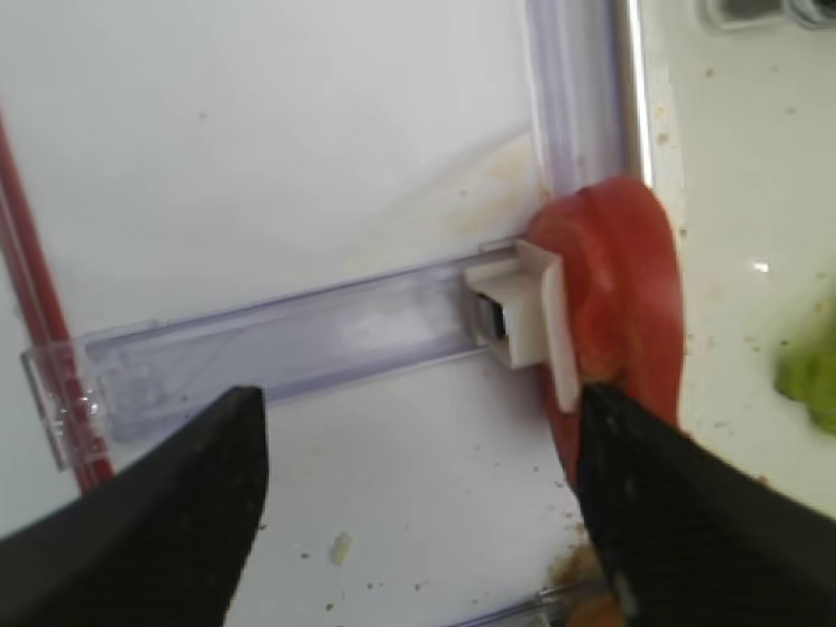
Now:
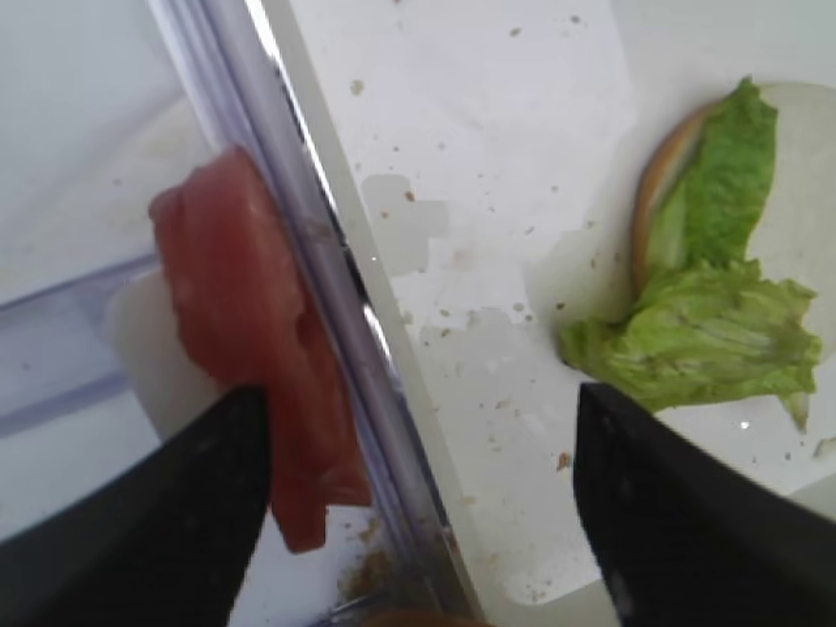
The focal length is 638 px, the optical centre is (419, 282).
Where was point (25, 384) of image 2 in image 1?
[356, 347]
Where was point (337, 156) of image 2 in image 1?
hidden
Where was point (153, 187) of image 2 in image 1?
[488, 200]
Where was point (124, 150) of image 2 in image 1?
[475, 168]
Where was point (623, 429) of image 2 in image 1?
on the gripper
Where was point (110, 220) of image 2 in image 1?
[451, 222]
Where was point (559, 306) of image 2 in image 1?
[783, 342]
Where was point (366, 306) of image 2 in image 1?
hidden
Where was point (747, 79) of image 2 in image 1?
out of view
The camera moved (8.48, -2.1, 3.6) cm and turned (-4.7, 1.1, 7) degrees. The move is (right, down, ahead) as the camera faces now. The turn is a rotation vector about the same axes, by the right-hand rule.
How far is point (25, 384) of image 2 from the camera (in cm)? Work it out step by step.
In image 1: (356, 347)
Lens distortion: small
Without the rotation = (356, 347) rotated by (4.7, -1.1, -7) degrees = (349, 303)
Parallax in x = 349 - 25 = 324 px
Pixels from centre = 349 - 419 = -70 px
Depth = (focal length * move right - pixels from centre * move ahead) / parallax = (638 * 8.48 - (-70) * 3.6) / 324 = (5410.24 - (-252)) / 324 = 5662.24 / 324 = 17.5 cm
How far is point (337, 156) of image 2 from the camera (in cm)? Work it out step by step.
In image 1: hidden, so can't triangulate
Depth by eye: about 17.7 cm
